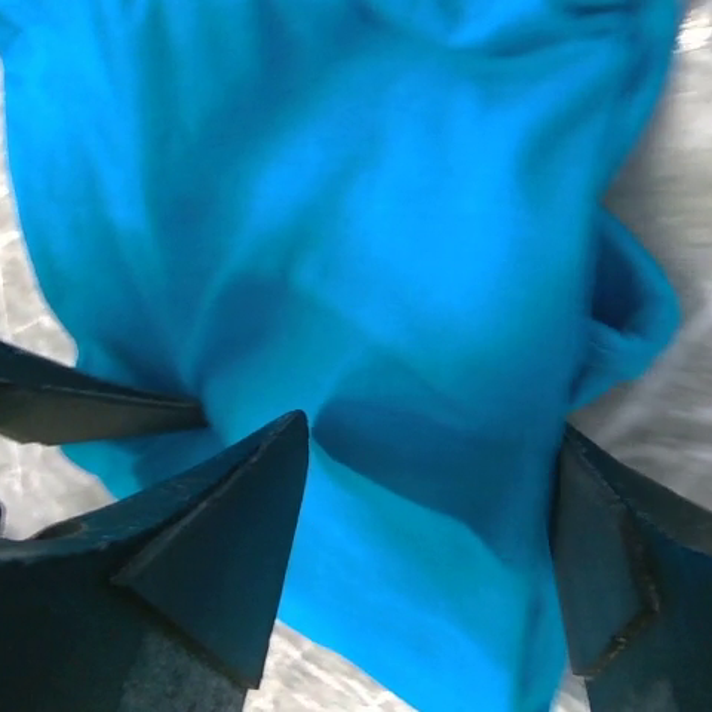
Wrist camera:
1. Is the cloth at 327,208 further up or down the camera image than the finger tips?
up
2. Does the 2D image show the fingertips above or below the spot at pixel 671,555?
above
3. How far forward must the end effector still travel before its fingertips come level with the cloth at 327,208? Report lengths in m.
roughly 0.034 m
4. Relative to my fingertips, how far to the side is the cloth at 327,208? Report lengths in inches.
left 0.9 in
